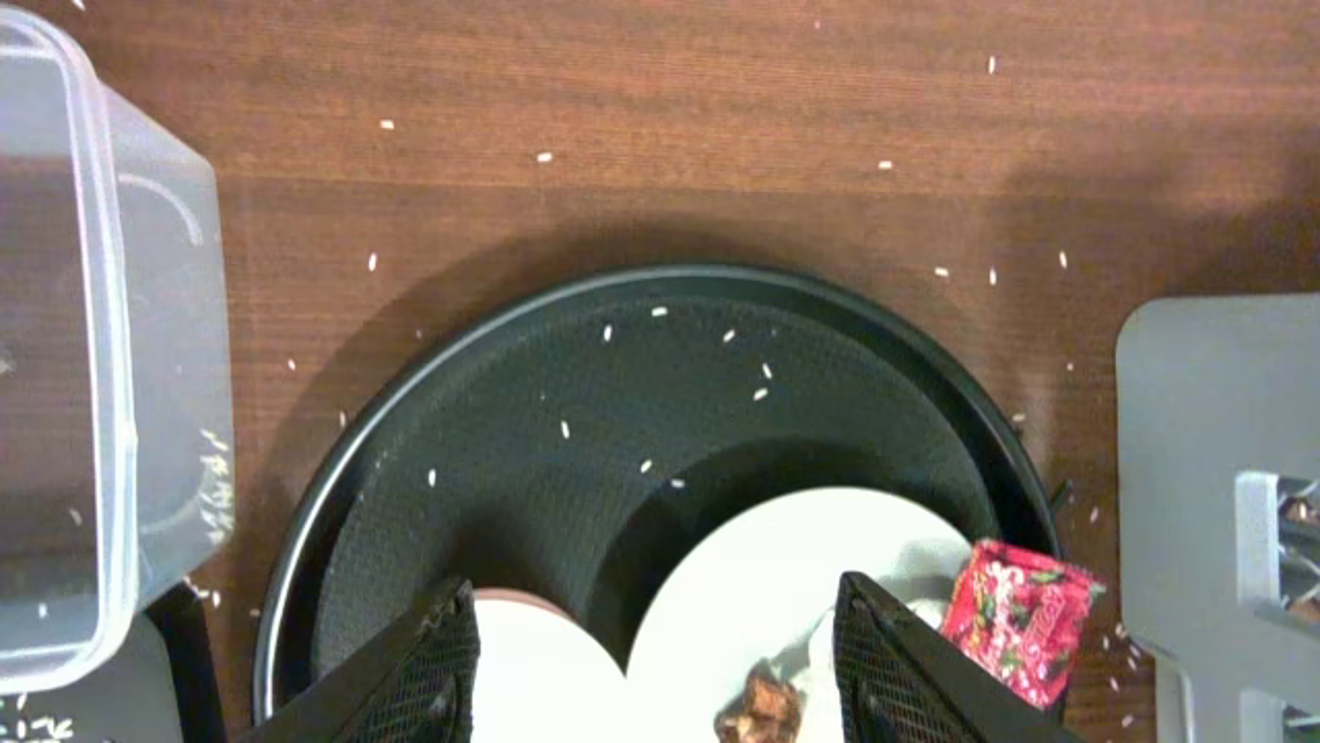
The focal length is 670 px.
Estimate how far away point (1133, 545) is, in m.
0.34
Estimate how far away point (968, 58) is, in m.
0.33
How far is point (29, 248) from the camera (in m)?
0.27
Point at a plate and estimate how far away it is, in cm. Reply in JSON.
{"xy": [745, 599], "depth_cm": 30.9}
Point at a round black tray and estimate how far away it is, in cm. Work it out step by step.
Pixel: (603, 444)
Endpoints: (281, 555), (971, 378)
Span in the image = √((971 − 281)² + (555 − 378)²) = 712 px
Actual span ≈ 30.6 cm
Distance from the camera = focal length × actual span / span in the image = 670 × 30.6 / 712 = 28.8 cm
